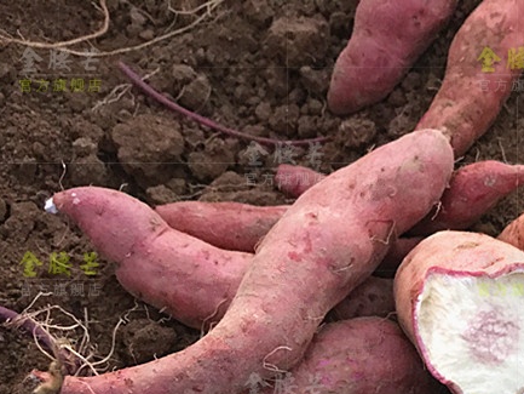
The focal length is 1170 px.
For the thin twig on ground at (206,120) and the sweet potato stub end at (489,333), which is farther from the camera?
thin twig on ground
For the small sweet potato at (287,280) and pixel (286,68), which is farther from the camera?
pixel (286,68)
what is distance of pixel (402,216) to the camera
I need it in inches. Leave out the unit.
20.9
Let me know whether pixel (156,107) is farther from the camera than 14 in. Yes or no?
yes
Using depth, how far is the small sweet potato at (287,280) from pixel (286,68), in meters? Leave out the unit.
0.162
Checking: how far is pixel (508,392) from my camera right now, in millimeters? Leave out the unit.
492
